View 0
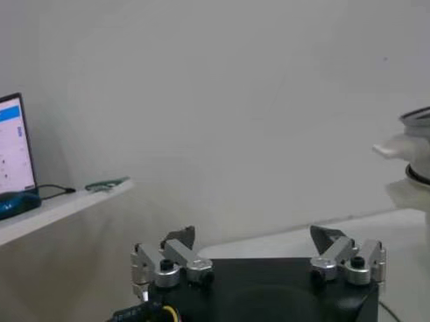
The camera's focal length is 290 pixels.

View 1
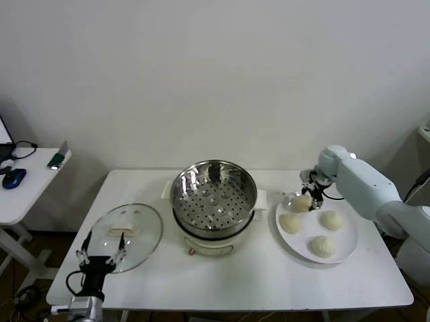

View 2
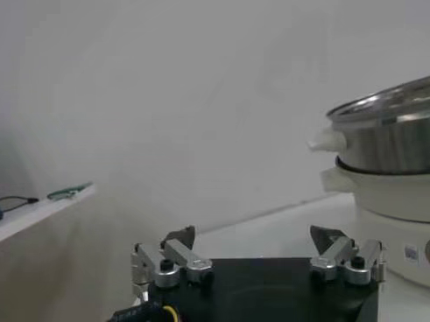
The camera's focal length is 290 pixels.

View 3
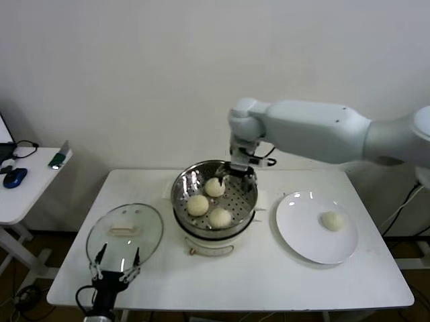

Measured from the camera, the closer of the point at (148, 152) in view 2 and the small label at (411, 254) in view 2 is the small label at (411, 254) in view 2.
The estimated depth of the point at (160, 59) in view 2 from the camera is 704 millimetres.
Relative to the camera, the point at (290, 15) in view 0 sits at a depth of 613 millimetres.
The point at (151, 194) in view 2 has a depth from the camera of 774 millimetres.
